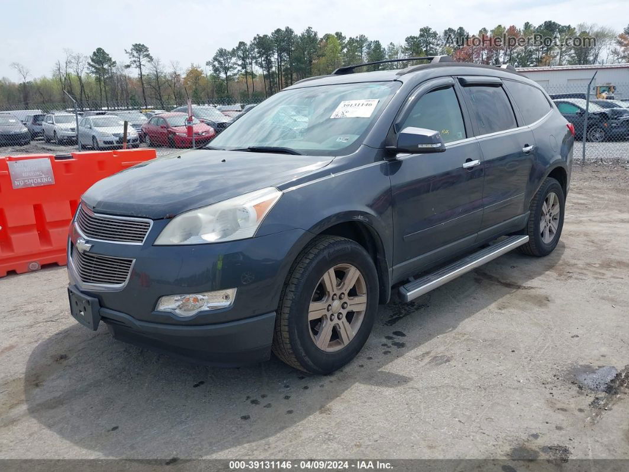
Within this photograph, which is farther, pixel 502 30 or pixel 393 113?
pixel 502 30

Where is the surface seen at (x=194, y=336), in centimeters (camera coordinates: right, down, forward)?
(-62, 52, 270)

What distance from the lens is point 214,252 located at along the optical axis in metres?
2.65

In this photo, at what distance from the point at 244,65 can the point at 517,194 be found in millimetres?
72923

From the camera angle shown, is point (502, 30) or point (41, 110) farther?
point (502, 30)

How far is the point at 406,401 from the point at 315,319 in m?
0.68

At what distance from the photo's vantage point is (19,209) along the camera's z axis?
5418mm

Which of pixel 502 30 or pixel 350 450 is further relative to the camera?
pixel 502 30

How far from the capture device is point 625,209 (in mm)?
7684

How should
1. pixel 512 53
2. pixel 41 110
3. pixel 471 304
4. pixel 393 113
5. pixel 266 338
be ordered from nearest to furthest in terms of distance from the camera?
pixel 266 338
pixel 393 113
pixel 471 304
pixel 41 110
pixel 512 53

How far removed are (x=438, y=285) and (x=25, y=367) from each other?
9.47 ft

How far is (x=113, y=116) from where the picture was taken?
21094mm

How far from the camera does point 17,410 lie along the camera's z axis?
2959mm

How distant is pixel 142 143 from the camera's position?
71.5ft

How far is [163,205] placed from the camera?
2.85 metres

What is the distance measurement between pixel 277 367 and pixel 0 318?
2532mm

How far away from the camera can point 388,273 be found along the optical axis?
3.51 m

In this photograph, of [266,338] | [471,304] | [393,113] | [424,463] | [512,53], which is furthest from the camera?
[512,53]

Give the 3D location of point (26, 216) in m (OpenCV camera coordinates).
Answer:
(-3.00, -0.20, 5.46)

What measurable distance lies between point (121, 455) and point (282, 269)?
1188mm

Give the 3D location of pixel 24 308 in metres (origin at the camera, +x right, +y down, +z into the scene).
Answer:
(-2.50, 0.62, 4.50)

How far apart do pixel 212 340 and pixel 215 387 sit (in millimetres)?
537

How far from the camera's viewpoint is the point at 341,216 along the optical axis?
3.07 meters
